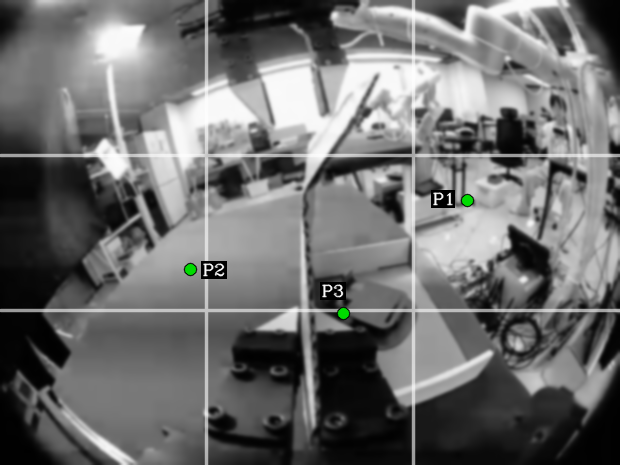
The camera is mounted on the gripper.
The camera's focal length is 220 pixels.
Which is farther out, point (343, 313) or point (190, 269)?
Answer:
point (190, 269)
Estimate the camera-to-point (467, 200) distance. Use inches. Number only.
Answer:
80.3
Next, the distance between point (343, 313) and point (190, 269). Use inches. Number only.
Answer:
13.4
